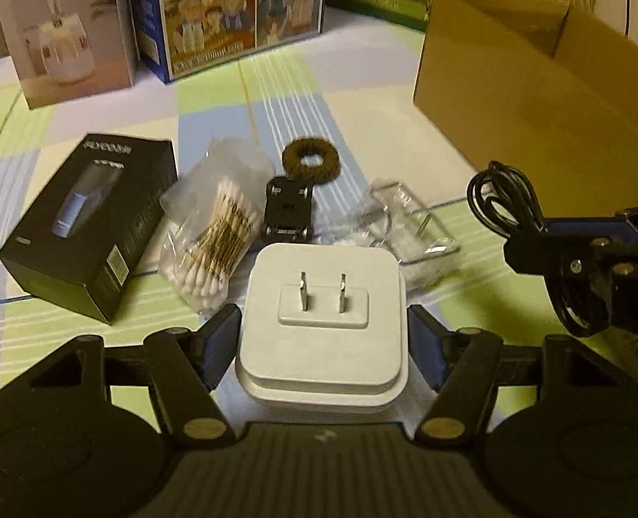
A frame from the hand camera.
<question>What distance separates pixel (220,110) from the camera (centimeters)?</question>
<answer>about 36.3 centimeters</answer>
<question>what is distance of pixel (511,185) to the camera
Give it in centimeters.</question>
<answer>about 16.9 centimeters</answer>
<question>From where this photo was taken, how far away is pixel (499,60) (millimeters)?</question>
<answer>about 254 millimeters</answer>
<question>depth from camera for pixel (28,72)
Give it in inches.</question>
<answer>about 12.5 inches</answer>
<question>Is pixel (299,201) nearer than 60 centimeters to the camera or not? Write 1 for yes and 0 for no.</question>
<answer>1</answer>
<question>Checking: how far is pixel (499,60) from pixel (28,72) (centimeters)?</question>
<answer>about 45.4 centimeters</answer>
